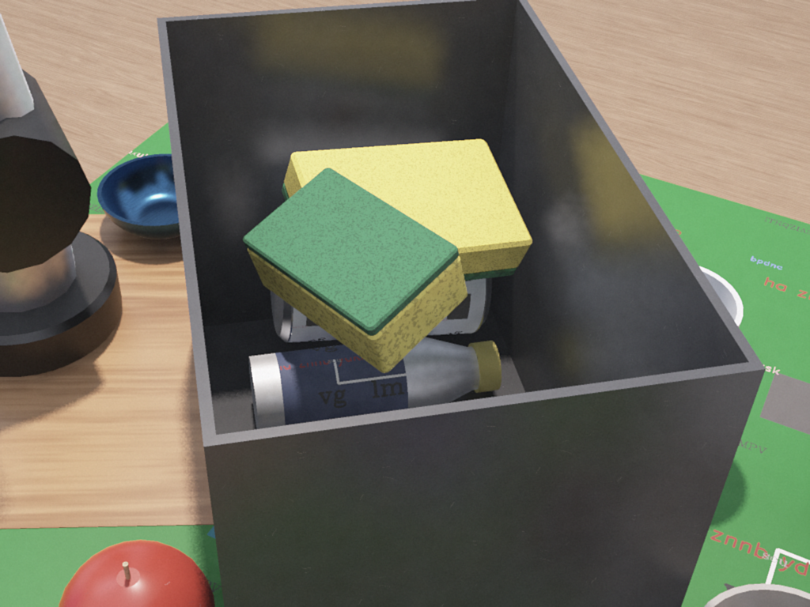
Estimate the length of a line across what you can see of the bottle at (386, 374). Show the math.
Real size ≈ 14.7 cm
Opposite edges: (251, 393), (499, 360)
Apparent size = √((499 − 251)² + (393 − 360)²) = 250 px
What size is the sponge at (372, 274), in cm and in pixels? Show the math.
Real size ≈ 9.2 cm
Opposite edges: (279, 206), (438, 323)
Apparent size = √((438 − 279)² + (323 − 206)²) = 197 px
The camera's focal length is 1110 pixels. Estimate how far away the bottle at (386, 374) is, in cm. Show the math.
Depth = focal length × real size ÷ apparent size = 1110 × 14.7 ÷ 250 = 65.3 cm
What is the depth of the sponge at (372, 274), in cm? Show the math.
Depth = focal length × real size ÷ apparent size = 1110 × 9.2 ÷ 197 = 51.8 cm
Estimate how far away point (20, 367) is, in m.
0.68
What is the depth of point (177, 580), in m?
0.51
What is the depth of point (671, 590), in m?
0.49
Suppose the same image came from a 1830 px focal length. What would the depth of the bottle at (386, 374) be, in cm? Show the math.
Depth = focal length × real size ÷ apparent size = 1830 × 14.7 ÷ 250 = 107.6 cm
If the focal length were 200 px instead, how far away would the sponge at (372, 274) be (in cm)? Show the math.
Depth = focal length × real size ÷ apparent size = 200 × 9.2 ÷ 197 = 9.3 cm
